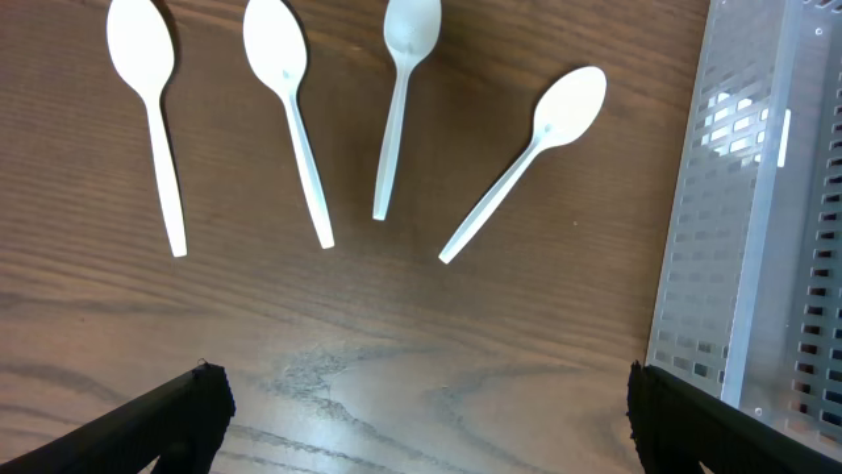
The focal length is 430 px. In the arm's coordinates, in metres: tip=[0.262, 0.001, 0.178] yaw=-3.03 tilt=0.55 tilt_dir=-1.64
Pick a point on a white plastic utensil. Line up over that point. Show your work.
White plastic utensil: pixel (272, 37)
Spot straight below the gripper: (390, 313)
Gap right in the picture ≈ -0.081 m
Gap up in the picture ≈ 0.179 m
Picture right, in the arm's axes = (cos(yaw), sin(yaw)) = (cos(-3.03), sin(-3.03)) = (-0.994, -0.111)
Picture up, in the arm's axes = (-sin(yaw), cos(yaw)) = (0.111, -0.994)
Move = gap right * picture right + gap up * picture up = -0.081 * (-0.994, -0.111) + 0.179 * (0.111, -0.994) = (0.100, -0.169) m
New position = tip + move = (0.262, 0.001) + (0.100, -0.169) = (0.362, -0.168) m
Length of the move = sqrt(0.100^2 + (-0.169)^2) = 0.196 m
Lined up already (within 0.02 m)? 0.196 >= 0.02, so no
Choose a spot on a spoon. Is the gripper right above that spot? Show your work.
Spoon: pixel (569, 107)
Spot straight below the gripper: (390, 313)
Gap right in the picture ≈ 0.121 m
Gap up in the picture ≈ 0.141 m
Picture right, in the arm's axes = (cos(yaw), sin(yaw)) = (cos(-3.03), sin(-3.03)) = (-0.994, -0.111)
Picture up, in the arm's axes = (-sin(yaw), cos(yaw)) = (0.111, -0.994)
Move = gap right * picture right + gap up * picture up = 0.121 * (-0.994, -0.111) + 0.141 * (0.111, -0.994) = (-0.105, -0.154) m
New position = tip + move = (0.262, 0.001) + (-0.105, -0.154) = (0.157, -0.153) m
Length of the move = sqrt((-0.105)^2 + (-0.154)^2) = 0.186 m
Lined up (within 0.02 m)? 0.186 >= 0.02, so no
